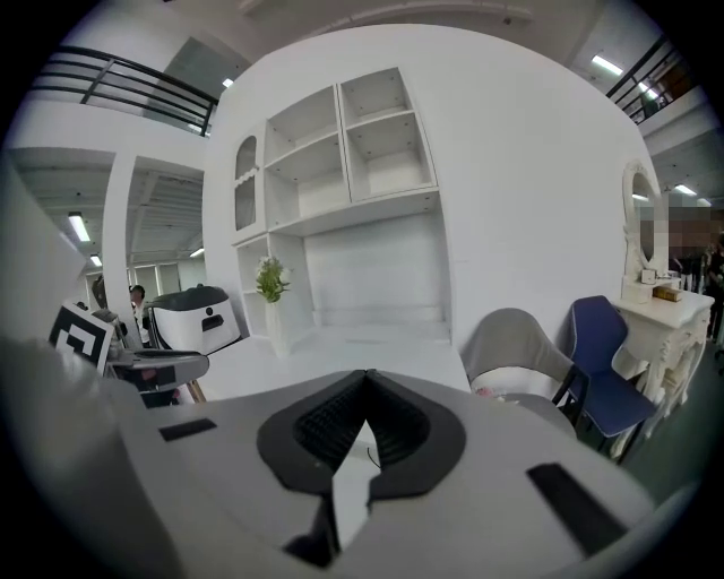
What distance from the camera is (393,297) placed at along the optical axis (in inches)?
31.76

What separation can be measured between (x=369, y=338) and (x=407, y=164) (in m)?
0.797

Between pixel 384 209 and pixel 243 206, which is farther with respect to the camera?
pixel 243 206

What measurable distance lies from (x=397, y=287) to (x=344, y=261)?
0.976ft

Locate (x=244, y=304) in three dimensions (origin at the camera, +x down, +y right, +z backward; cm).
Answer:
(8.2, -64.8, -80.1)

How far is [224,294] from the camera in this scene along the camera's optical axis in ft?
3.350

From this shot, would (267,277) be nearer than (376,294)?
Yes

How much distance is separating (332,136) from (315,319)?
890 millimetres

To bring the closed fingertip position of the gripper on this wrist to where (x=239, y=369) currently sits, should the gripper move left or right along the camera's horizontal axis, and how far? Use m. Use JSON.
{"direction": "left", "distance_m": 0.445}

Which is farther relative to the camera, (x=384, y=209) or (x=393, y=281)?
(x=393, y=281)

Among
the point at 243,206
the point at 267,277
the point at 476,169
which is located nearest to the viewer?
the point at 267,277

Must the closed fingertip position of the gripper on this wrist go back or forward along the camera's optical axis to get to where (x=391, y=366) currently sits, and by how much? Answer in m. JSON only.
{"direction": "forward", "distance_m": 0.363}

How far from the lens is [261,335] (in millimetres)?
807

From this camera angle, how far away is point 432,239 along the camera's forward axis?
707 mm

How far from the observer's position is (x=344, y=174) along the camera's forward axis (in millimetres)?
537

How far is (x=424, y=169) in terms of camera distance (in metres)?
0.573

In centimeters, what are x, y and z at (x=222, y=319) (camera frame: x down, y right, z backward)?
(20.4, -97.3, -94.9)

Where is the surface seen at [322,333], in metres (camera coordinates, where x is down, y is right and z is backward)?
(0.214, -0.212, -0.808)

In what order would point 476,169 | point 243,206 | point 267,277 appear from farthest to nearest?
point 243,206
point 476,169
point 267,277

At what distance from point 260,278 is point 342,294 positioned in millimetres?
430

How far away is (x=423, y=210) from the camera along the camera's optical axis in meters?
0.673

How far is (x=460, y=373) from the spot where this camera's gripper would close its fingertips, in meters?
0.406

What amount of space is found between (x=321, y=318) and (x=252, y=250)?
55.7 cm

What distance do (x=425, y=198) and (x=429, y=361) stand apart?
20.61 inches

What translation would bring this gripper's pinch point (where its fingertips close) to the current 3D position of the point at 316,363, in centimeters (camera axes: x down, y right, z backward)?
(19.2, -15.9, -42.1)

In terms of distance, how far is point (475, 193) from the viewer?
0.620 meters

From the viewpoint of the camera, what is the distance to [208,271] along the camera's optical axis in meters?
1.275
